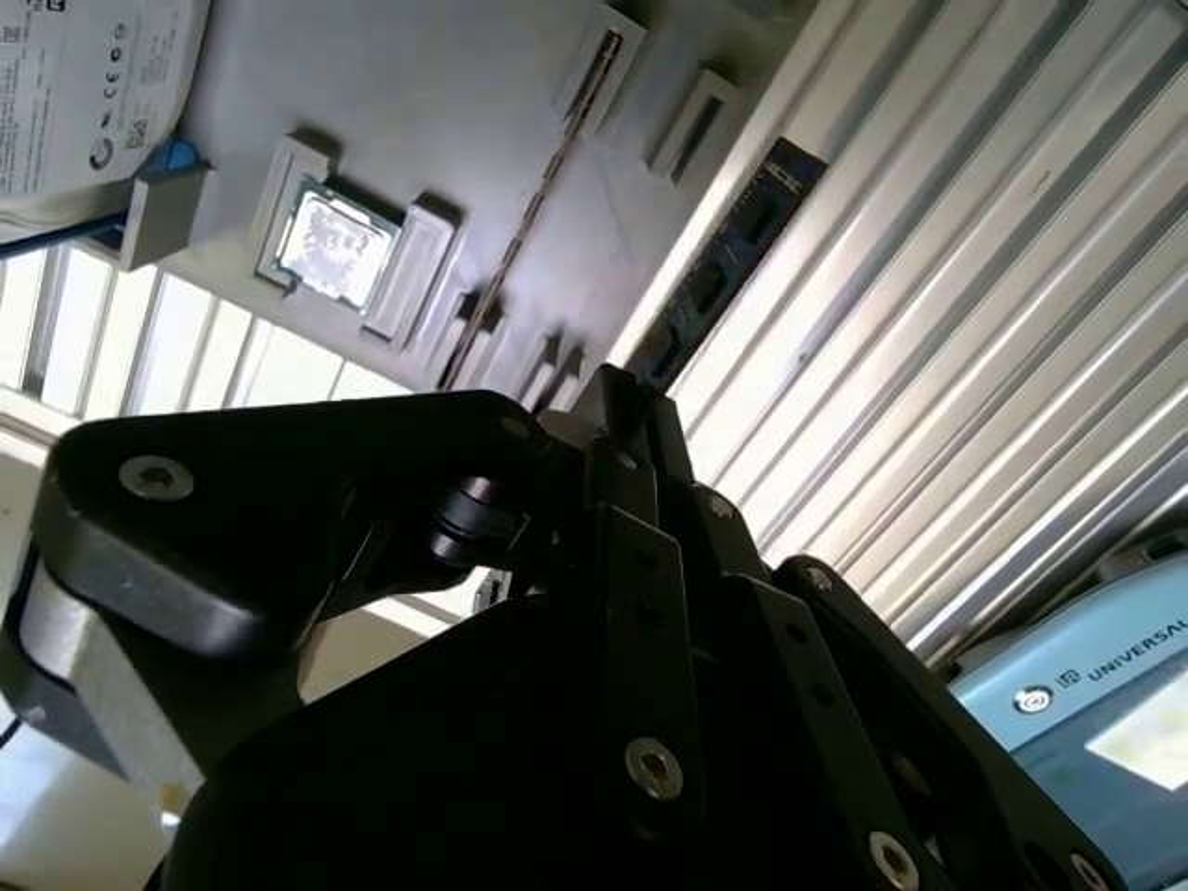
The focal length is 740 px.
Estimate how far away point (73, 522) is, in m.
0.066
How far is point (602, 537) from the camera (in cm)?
9.3
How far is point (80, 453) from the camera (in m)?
0.071
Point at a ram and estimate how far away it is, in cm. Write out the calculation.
Position in the image: (741, 251)
Edge pixels: (642, 377), (804, 151)
Size in pixels = √((804 - 642)² + (377 - 151)²) = 278 px
True size ≈ 5.3 cm
Distance = focal length · true size / size in pixels = 740 · 5.3 / 278 = 14.1 cm
